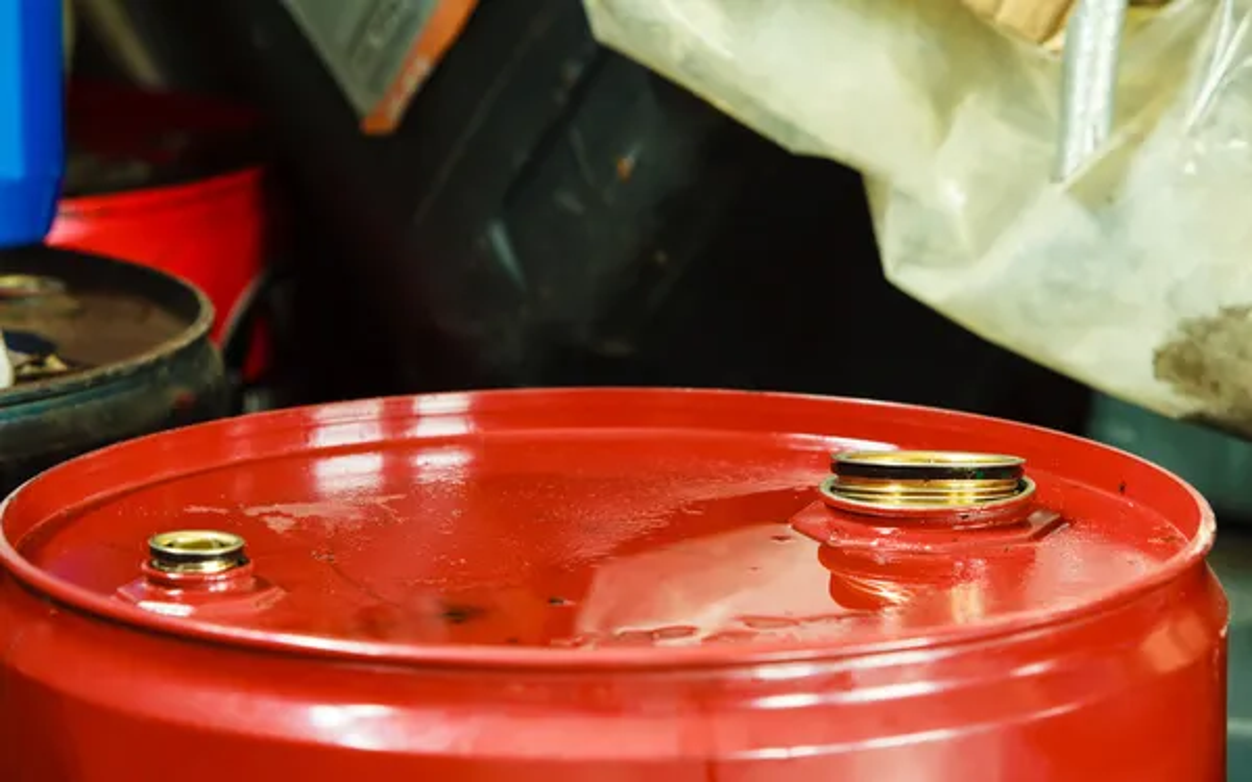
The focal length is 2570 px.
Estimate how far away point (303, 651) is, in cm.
174.6
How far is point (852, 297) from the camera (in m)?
2.699
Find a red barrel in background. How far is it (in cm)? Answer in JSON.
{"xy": [172, 194], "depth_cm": 277.2}
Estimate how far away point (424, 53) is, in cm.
258.8
